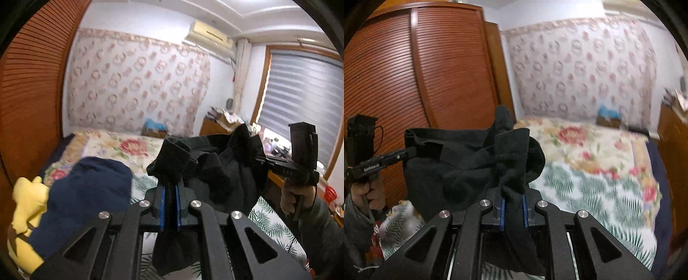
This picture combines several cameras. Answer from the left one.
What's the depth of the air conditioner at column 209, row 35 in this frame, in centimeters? Estimated at 149.6 cm.
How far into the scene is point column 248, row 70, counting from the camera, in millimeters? 1750 mm from the camera.
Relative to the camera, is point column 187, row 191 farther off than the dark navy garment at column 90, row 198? Nope.
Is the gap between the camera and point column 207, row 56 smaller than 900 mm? Nope.
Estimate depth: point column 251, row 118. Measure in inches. Roughly 70.9 in.
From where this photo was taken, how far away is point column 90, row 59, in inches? Estimated at 52.4 in.
